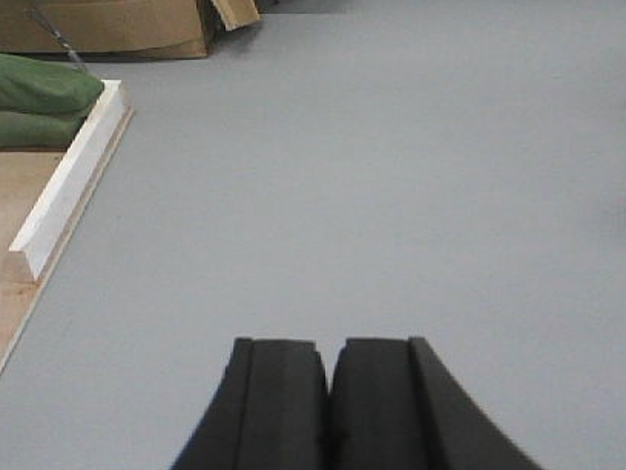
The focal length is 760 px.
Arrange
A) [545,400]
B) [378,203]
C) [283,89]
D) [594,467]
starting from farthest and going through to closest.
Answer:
[283,89], [378,203], [545,400], [594,467]

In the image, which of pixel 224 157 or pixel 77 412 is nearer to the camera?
pixel 77 412

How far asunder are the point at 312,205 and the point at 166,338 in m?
0.457

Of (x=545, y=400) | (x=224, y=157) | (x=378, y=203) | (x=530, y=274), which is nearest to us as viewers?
(x=545, y=400)

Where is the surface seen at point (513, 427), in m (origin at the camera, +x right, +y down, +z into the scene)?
(0.309, 0.297, 1.196)

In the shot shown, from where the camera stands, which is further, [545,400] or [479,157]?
[479,157]

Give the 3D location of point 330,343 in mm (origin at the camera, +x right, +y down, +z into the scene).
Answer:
(31, 189, 1343)

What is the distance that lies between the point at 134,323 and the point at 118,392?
154 millimetres

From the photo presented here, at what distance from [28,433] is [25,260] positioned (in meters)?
0.349

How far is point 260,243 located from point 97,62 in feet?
3.255

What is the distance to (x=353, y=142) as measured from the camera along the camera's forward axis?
72.71 inches

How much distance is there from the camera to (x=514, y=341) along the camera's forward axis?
133.7 cm

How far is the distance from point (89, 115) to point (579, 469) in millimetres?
1284

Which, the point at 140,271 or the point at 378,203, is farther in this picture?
the point at 378,203

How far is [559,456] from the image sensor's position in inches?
45.71

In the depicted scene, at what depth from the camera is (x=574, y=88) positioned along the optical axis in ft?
6.613

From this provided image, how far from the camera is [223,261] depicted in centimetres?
152.3

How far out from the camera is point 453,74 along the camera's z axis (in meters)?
2.098

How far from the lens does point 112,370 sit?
132.0 centimetres

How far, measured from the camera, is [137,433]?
4.010 feet

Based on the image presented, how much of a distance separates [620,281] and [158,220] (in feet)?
3.072

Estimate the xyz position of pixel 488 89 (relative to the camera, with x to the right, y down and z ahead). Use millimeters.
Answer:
(472, -390, 2023)

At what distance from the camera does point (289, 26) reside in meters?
2.375
